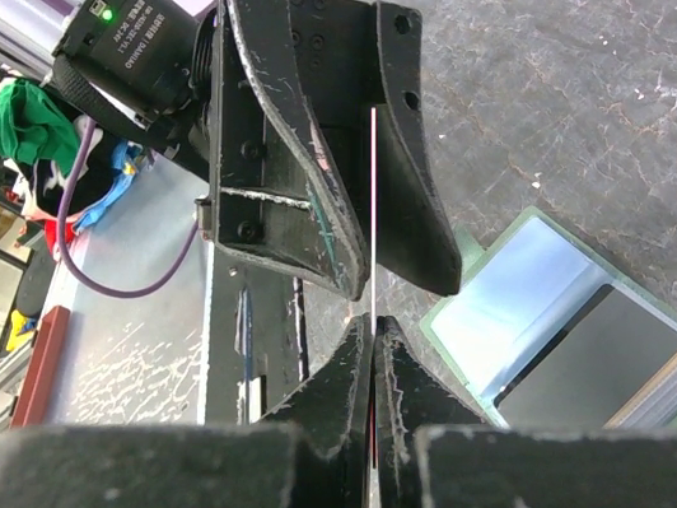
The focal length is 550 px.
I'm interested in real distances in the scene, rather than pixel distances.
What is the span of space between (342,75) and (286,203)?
0.174ft

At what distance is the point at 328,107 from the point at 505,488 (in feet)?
0.60

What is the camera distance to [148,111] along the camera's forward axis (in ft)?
0.89

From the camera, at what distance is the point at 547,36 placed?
39.9cm

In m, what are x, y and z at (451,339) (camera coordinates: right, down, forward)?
(0.068, 0.051, 0.325)

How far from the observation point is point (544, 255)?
11.99 inches

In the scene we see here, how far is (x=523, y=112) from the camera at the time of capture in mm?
381

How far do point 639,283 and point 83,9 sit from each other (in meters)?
0.29

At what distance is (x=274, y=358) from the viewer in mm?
452

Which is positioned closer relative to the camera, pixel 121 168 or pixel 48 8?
pixel 48 8

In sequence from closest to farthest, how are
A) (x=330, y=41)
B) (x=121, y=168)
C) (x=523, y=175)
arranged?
(x=330, y=41), (x=523, y=175), (x=121, y=168)

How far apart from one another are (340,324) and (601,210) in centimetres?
20.2

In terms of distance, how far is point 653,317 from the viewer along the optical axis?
0.24 metres

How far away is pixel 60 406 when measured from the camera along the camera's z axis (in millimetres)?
709

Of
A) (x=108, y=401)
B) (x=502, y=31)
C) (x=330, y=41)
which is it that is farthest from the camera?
(x=108, y=401)

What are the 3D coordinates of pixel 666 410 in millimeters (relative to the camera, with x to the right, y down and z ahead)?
(139, 66, 221)

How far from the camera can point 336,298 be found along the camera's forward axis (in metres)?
0.43

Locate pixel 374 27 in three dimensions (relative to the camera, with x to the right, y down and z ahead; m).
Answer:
(0.014, -0.085, 0.208)

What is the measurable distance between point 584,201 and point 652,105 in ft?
0.23

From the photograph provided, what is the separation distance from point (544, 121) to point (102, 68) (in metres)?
0.27

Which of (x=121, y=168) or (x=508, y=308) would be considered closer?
(x=508, y=308)

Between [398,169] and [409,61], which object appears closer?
[398,169]

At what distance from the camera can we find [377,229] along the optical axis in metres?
0.19
